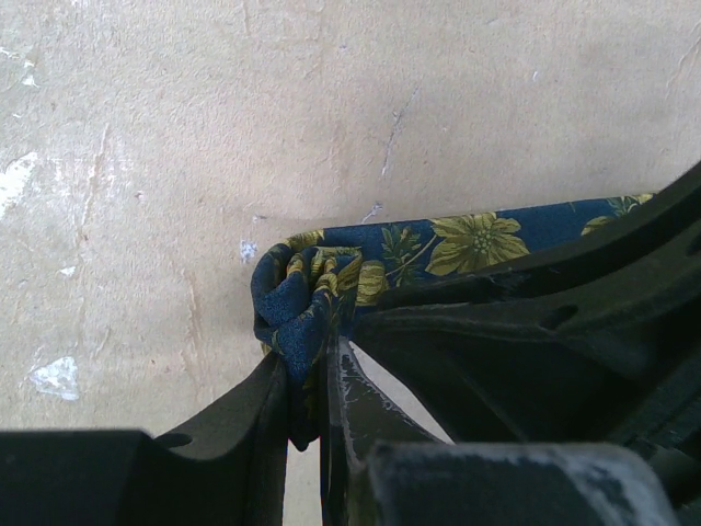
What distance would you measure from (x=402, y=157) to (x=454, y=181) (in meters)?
0.03

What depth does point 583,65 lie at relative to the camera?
7.97 inches

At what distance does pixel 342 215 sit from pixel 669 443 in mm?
127

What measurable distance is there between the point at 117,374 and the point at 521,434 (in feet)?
0.47

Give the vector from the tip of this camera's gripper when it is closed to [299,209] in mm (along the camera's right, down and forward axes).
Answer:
(-9, -47, 35)

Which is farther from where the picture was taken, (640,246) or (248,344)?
(248,344)

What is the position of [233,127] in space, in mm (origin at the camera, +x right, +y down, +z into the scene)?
(-43, -49, 171)

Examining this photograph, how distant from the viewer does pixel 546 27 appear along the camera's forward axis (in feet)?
0.64

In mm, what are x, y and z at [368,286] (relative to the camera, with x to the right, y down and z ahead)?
(7, 9, 181)

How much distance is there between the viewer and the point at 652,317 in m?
0.09

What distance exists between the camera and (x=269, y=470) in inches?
3.55

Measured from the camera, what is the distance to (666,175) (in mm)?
225

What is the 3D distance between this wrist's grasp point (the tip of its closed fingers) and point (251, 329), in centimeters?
4.9

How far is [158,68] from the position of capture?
160 millimetres

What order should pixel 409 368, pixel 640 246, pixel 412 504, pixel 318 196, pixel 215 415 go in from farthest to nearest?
pixel 318 196, pixel 409 368, pixel 640 246, pixel 215 415, pixel 412 504

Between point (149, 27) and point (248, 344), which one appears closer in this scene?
point (149, 27)

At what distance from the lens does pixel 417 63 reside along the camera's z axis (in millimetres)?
184

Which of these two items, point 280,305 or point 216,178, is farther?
point 216,178

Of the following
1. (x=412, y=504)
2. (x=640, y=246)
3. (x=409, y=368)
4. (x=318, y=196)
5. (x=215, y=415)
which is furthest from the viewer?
(x=318, y=196)

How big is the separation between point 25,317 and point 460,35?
0.638ft

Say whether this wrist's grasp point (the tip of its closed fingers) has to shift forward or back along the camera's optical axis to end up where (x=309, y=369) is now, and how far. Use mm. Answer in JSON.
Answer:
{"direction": "back", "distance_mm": 26}

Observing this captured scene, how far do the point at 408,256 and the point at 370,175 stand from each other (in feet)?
0.12

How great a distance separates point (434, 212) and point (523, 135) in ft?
0.17

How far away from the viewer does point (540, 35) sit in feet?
0.64

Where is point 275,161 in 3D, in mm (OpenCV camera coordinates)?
(-28, -38, 177)

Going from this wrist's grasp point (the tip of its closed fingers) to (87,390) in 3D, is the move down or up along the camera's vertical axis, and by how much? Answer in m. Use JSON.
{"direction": "down", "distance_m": 0.022}

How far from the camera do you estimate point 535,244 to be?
195 millimetres
